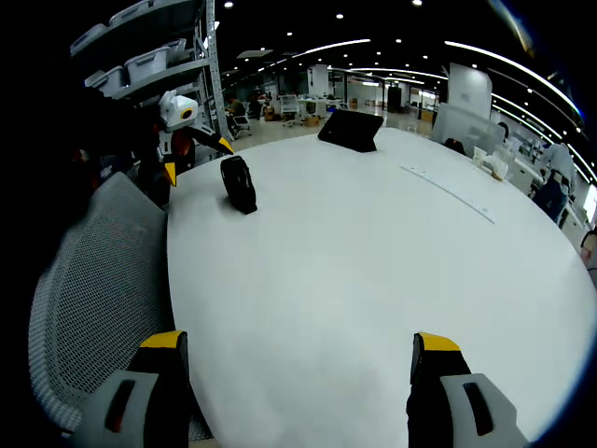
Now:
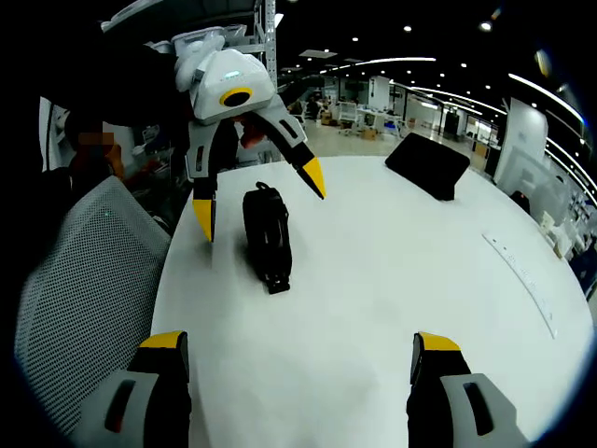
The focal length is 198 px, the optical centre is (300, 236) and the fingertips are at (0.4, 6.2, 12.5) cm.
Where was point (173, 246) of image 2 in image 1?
[170, 215]
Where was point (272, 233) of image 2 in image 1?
[242, 175]
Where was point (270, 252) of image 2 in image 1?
[241, 189]
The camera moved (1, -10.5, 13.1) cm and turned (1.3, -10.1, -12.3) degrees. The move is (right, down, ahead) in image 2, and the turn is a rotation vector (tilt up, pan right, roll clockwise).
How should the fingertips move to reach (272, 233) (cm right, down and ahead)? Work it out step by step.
In image 1: (242, 175)
Lens distortion: too large to triangulate
Estimated depth ≈ 19.7 cm
Right of the camera = (x - centre x) · depth / focal length = (272 - 300) · 19.7 / 198 = -2.8 cm
Down from the camera = (y - centre y) · depth / focal length = (233 - 236) · 19.7 / 198 = -0.3 cm
Offset = (right, down, depth) - fingertips = (-2.8, -0.3, 19.7) - (0.4, 6.2, 12.5) = (-3.2, -6.5, 7.2) cm
If I closed now, would that point be between the fingertips? no
